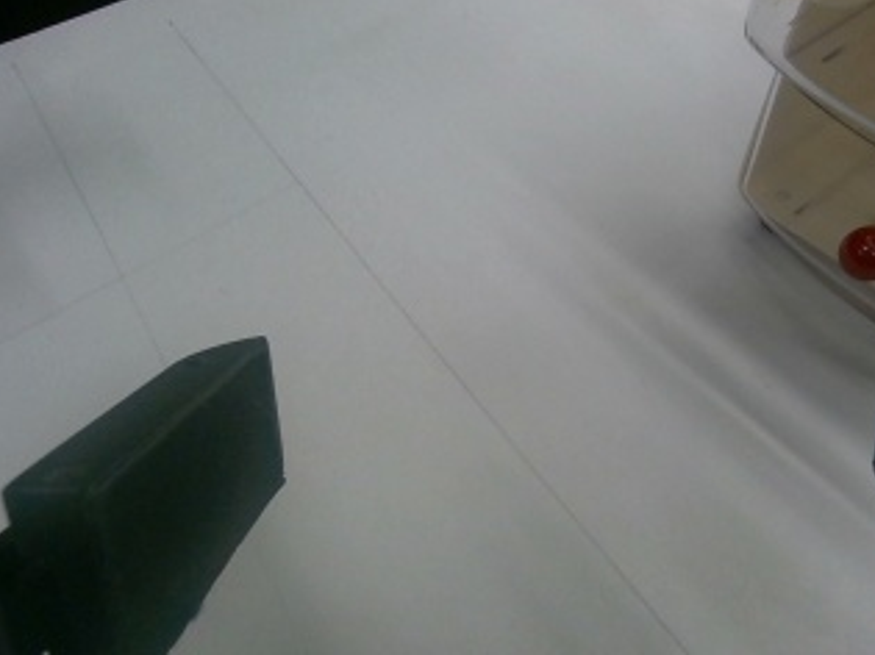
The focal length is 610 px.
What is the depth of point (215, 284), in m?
0.271
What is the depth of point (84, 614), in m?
0.055
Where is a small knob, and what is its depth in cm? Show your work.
Pixel: (868, 253)
Edges: (870, 226), (870, 278)
Apparent size = 278 - 226 = 52 px
Real size: about 1.6 cm
Depth = focal length * real size / apparent size = 610 * 1.6 / 52 = 18.8 cm
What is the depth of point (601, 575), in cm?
19.3
